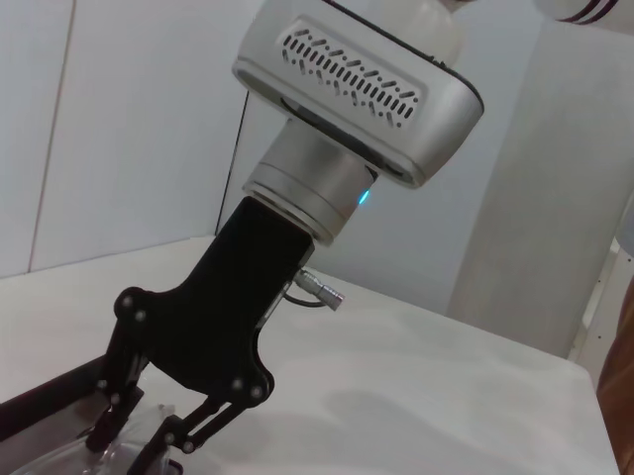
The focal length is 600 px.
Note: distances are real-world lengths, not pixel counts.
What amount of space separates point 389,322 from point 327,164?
0.548 metres

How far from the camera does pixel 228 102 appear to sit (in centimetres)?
89.0

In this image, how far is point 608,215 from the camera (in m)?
1.634

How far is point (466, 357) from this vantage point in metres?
0.736

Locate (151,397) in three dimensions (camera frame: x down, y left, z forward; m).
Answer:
(0.118, 0.120, 0.457)

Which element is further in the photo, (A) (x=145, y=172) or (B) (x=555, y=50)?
(B) (x=555, y=50)

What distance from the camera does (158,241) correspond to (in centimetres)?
84.0

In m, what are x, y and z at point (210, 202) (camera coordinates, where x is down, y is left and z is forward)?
(-0.059, 0.156, 0.941)

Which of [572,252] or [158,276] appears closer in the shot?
[158,276]

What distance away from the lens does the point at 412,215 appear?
90.4cm

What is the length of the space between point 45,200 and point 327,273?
0.459 meters

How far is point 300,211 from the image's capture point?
0.892 feet

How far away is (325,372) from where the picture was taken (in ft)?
1.915

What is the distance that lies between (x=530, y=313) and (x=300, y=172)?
3.311 feet

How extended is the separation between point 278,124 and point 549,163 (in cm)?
99.7

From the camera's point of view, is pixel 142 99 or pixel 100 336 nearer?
pixel 100 336

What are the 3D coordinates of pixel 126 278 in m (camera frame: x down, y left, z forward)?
(0.044, 0.208, 0.686)

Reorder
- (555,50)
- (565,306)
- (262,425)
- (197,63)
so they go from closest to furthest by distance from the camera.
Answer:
1. (262,425)
2. (197,63)
3. (565,306)
4. (555,50)

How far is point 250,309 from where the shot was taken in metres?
0.277

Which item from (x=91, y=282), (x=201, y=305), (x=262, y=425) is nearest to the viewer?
(x=201, y=305)

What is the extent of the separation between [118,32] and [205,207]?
1.153 ft

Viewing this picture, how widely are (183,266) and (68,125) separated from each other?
0.247 m

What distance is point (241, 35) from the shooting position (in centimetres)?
86.3
